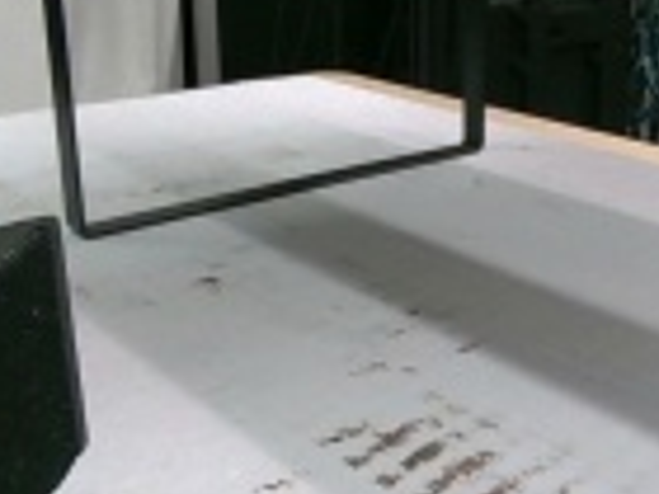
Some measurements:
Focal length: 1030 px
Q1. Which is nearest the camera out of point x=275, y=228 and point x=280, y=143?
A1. point x=275, y=228

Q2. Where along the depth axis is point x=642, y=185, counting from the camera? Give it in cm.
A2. 44.7

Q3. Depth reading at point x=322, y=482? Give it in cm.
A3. 24.2

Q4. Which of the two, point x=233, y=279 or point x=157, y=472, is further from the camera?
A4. point x=233, y=279

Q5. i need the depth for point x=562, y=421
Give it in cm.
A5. 26.0

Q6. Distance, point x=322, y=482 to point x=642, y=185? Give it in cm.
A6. 26.2

